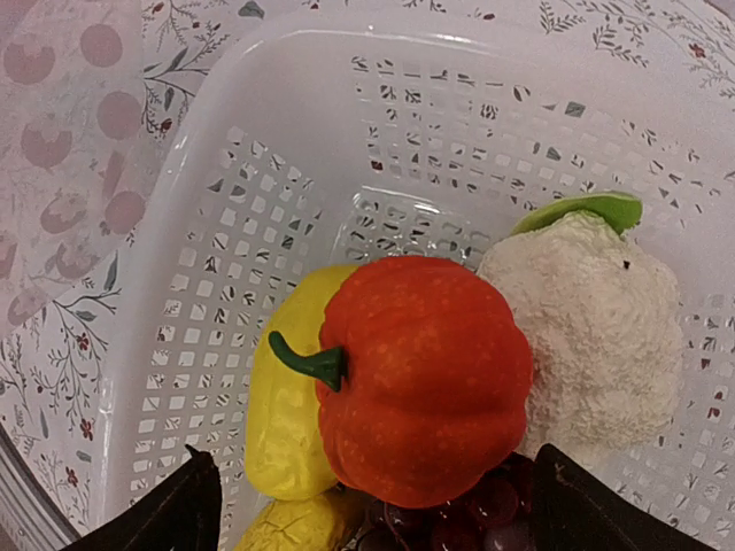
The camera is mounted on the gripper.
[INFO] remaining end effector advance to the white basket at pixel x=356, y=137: 12.9 cm
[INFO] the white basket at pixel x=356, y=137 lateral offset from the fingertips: Left: 0.7 cm
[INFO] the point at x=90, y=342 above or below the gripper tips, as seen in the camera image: Above
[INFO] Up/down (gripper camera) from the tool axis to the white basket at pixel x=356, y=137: Up
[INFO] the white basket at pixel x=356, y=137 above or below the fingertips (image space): Above
